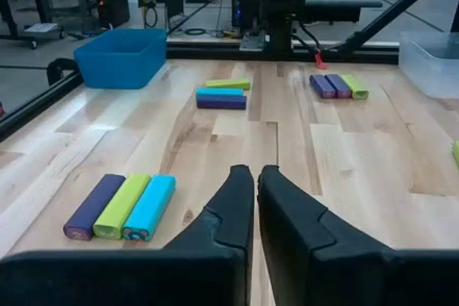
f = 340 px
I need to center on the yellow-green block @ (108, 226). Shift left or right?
left
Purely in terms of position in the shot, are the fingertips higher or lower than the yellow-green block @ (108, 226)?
higher
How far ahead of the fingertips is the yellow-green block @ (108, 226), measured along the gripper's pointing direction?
14.2 cm
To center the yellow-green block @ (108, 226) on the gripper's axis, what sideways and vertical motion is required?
11.0 cm left, then 12.6 cm down
